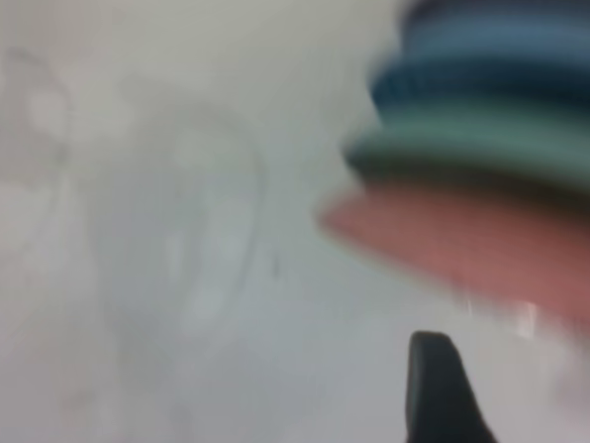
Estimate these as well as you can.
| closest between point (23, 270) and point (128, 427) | point (128, 427) |
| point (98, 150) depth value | 0.534m |
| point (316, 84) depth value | 0.454m |
